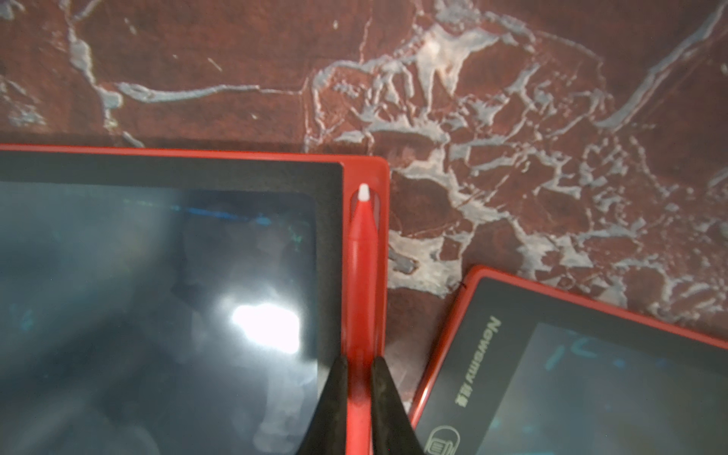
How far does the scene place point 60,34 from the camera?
8.1cm

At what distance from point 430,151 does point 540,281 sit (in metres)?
0.06

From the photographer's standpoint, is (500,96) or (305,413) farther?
(305,413)

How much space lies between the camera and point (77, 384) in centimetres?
10.3

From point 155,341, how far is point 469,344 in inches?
4.71

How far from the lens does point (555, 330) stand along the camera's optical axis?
93 mm

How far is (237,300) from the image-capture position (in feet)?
0.31

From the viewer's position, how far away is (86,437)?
0.11 m

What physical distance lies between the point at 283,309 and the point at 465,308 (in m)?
0.07

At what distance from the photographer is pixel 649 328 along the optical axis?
93 mm

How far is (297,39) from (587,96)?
0.307ft

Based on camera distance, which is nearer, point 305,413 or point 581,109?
point 581,109

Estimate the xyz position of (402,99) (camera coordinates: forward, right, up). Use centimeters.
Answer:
(8.3, 1.4, 3.7)

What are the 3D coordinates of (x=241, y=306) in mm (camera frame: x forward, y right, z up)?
(96, -43, -29)

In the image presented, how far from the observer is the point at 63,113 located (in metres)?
0.09

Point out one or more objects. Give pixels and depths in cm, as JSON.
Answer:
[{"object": "red-framed writing tablet", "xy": [157, 275], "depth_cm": 9.3}, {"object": "red stylus", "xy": [360, 275], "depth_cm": 8.4}]

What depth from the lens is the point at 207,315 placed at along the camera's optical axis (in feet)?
0.32
